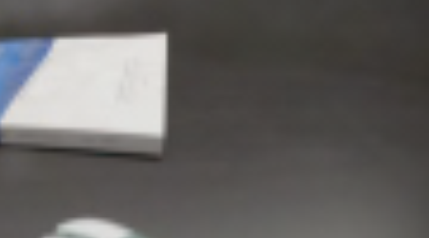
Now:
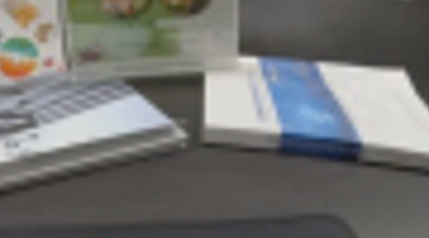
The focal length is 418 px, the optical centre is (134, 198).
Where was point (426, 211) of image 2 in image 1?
hidden
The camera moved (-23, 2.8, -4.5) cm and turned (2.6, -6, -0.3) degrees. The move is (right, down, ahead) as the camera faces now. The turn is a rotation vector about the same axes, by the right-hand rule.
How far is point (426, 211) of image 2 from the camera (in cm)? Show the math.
Match in image 1: hidden, so can't triangulate
Depth by eye ~ 30.1 cm
